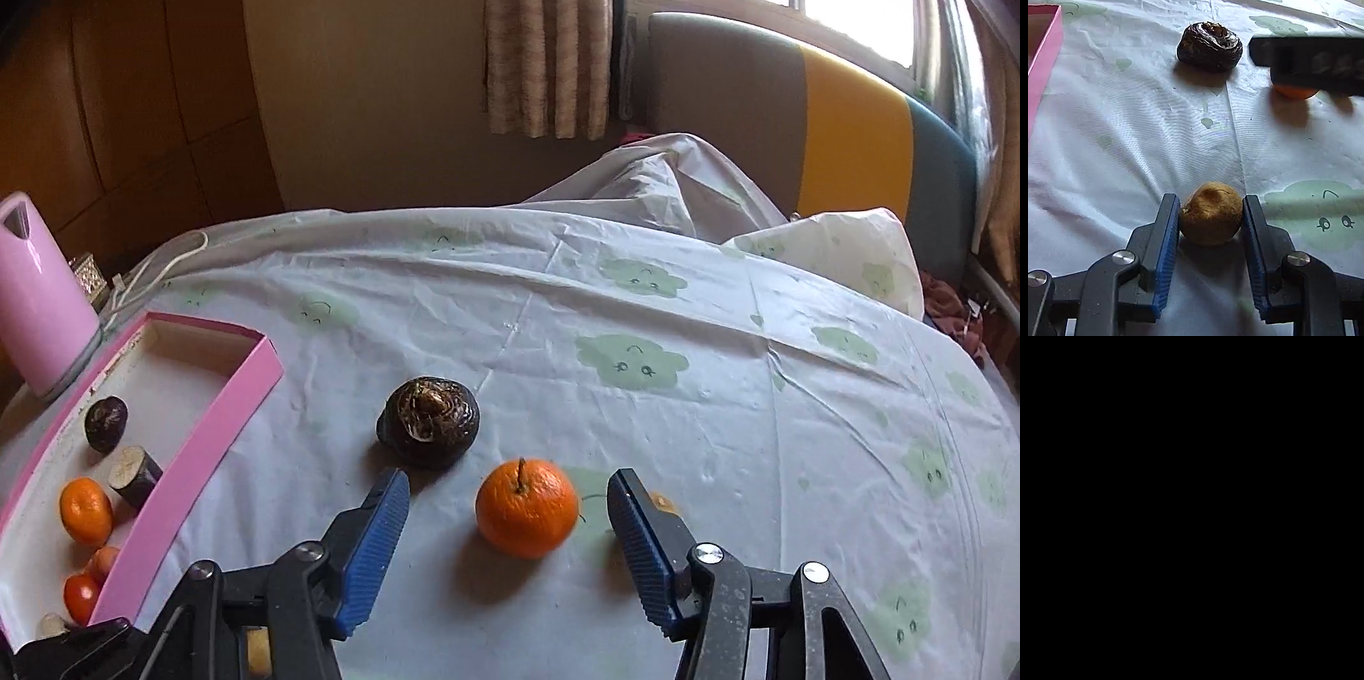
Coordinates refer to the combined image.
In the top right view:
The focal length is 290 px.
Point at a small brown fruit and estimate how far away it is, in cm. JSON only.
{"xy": [1210, 213], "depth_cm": 10.7}
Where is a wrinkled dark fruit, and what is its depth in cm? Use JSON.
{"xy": [1209, 52], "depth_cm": 19.3}
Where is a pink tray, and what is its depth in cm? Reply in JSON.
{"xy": [1028, 99], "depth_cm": 12.4}
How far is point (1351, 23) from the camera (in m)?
0.354
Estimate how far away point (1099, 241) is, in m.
0.104
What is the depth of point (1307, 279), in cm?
6.9
